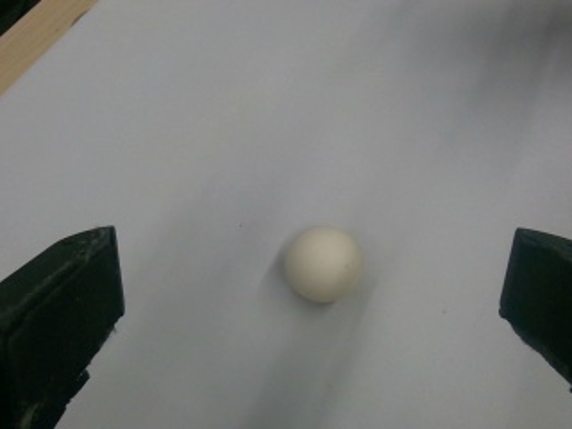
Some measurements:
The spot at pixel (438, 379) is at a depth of 19.5 centimeters.
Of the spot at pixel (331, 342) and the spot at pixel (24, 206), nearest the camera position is the spot at pixel (331, 342).
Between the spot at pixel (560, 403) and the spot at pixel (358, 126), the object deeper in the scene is the spot at pixel (358, 126).
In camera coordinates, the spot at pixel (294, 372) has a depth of 20.1 centimeters.
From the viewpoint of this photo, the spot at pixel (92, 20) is 34.4 centimeters away.
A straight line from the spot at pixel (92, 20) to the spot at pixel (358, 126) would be 26.4 centimeters long.
